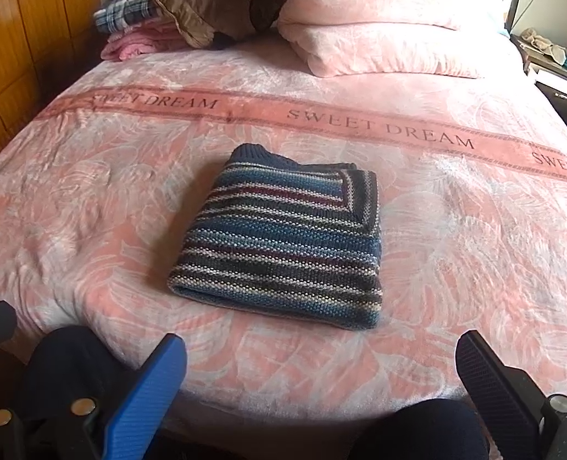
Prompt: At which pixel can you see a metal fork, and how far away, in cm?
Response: Not in frame

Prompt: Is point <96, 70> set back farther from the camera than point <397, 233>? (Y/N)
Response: Y

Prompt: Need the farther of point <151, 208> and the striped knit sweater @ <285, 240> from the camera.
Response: Point <151, 208>

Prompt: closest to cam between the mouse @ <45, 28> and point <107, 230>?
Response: Mouse not visible

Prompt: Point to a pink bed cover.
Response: <486, 259>

